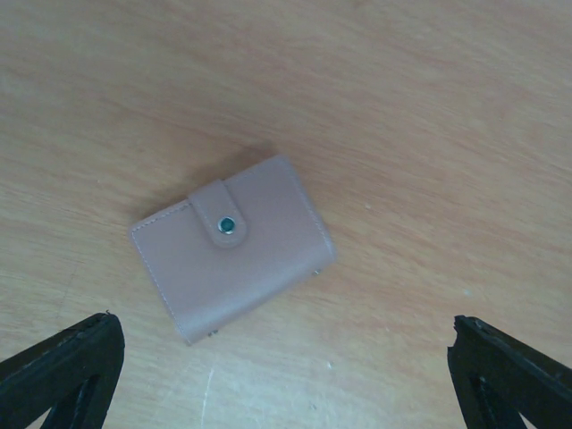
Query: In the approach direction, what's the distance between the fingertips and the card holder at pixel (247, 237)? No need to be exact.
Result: 11 cm
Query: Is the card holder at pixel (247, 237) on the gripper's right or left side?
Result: left
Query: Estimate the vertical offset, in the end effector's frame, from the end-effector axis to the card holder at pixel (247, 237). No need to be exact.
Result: down by 3 cm
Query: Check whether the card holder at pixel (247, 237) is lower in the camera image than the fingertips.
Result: no
